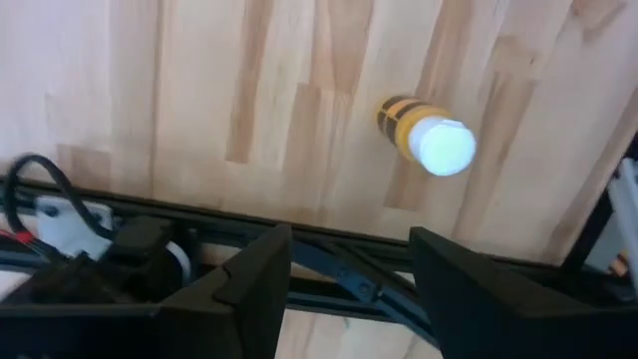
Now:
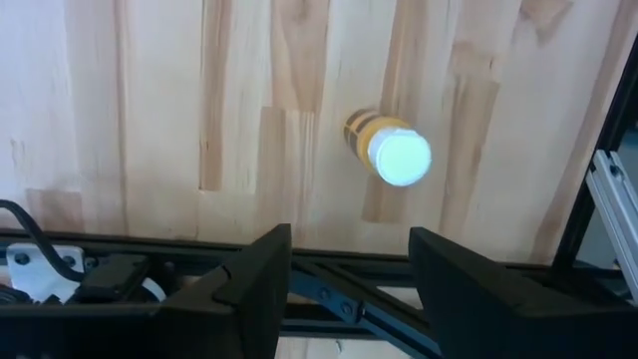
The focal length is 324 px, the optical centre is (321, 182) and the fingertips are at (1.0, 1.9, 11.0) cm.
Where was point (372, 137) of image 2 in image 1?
[415, 124]
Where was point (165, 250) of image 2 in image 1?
[190, 217]
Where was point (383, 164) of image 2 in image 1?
[426, 152]
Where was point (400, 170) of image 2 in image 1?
[443, 159]
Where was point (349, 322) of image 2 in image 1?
[365, 302]
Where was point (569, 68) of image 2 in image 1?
[611, 72]
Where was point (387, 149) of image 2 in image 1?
[432, 138]
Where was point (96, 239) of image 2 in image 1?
[123, 200]
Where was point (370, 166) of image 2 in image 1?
[408, 152]
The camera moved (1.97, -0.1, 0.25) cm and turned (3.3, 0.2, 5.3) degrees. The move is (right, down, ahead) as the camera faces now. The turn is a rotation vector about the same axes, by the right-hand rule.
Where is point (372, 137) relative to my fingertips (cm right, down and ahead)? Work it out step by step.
In image 1: (415, 124)
Lens distortion: small
Corrected for the turn = (415, 124) rotated by (-3.3, -0.2, -5.3) degrees = (408, 135)
Parallax in x = 408 - 372 = 36 px
Pixels from centre = 408 - 321 = 87 px
Depth = (focal length * move right - pixels from centre * move ahead) / parallax = (324 * 1.97 - 87 * 0.25) / 36 = (638.28 - 21.75) / 36 = 616.53 / 36 = 17.1 cm
Right of the camera = (x - centre x) * depth / focal length = (372 - 321) * 17.1 / 324 = 2.7 cm
Down from the camera = (y - centre y) * depth / focal length = (137 - 182) * 17.1 / 324 = -2.4 cm
Offset = (right, down, depth) - fingertips = (2.7, -2.4, 17.1) - (1.0, 1.9, 11.0) = (1.7, -4.3, 6.1) cm
If I closed now, would that point be between the fingertips? no
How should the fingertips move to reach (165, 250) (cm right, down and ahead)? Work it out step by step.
In image 1: (190, 217)
Lens distortion: small
Corrected for the turn = (190, 217) rotated by (-3.3, -0.2, -5.3) degrees = (192, 248)
Parallax in x = 192 - 165 = 27 px
Pixels from centre = 192 - 321 = -129 px
Depth = (focal length * move right - pixels from centre * move ahead) / parallax = (324 * 1.97 - (-129) * 0.25) / 27 = (638.28 - (-32.25)) / 27 = 670.53 / 27 = 24.8 cm
Right of the camera = (x - centre x) * depth / focal length = (165 - 321) * 24.8 / 324 = -11.9 cm
Down from the camera = (y - centre y) * depth / focal length = (250 - 182) * 24.8 / 324 = 5.2 cm
Offset = (right, down, depth) - fingertips = (-11.9, 5.2, 24.8) - (1.0, 1.9, 11.0) = (-12.9, 3.3, 13.8) cm
If I closed now, would that point be between the fingertips? no
